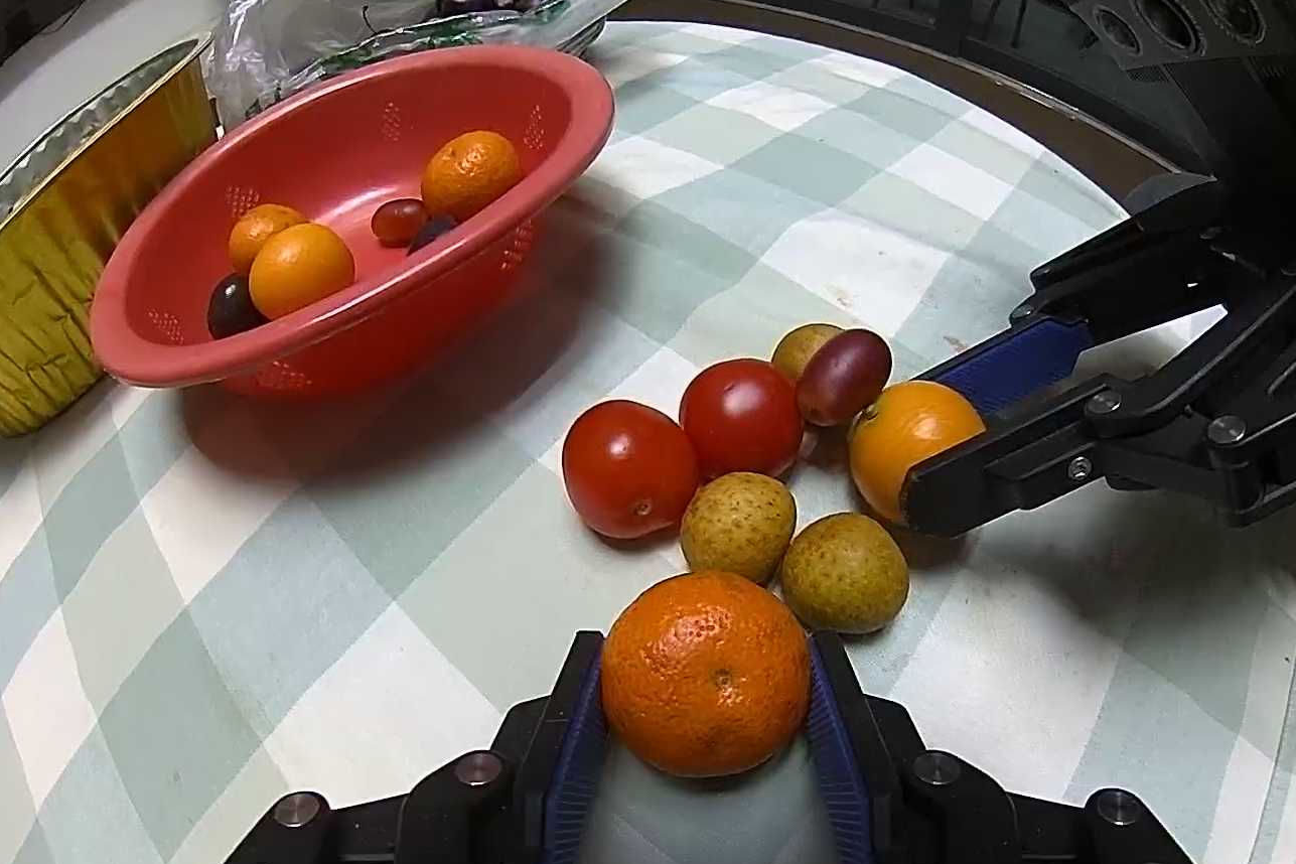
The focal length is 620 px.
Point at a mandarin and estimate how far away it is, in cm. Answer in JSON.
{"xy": [704, 663], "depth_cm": 9.9}
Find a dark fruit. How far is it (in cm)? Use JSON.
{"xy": [844, 376], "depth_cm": 13.5}
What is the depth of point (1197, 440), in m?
0.082
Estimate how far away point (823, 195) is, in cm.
23.5
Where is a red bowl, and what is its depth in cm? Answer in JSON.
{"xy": [351, 144], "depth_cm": 21.1}
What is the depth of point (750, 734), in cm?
10.0
